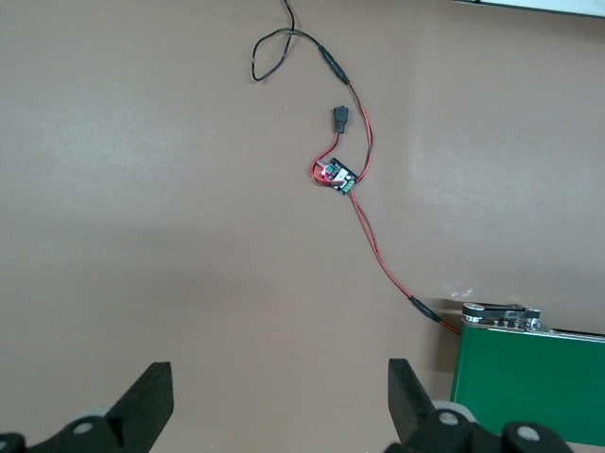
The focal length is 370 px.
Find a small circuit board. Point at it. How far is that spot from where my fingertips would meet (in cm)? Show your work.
Where the fingertips would meet: at (282, 368), depth ≈ 16.4 cm
Small circuit board: at (335, 172), depth ≈ 54.3 cm
Forward = object depth - fingertip depth = 54.3 - 16.4 = 37.9 cm
Right of the fingertips ≈ 5.4 cm
Down from the fingertips ≈ -14.9 cm
Distance = √(forward² + right² + down²) = √(37.9² + 5.4² + (-14.9)²) = 41.1 cm
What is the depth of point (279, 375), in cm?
58.2
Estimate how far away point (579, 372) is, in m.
0.504
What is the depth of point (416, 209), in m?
0.556
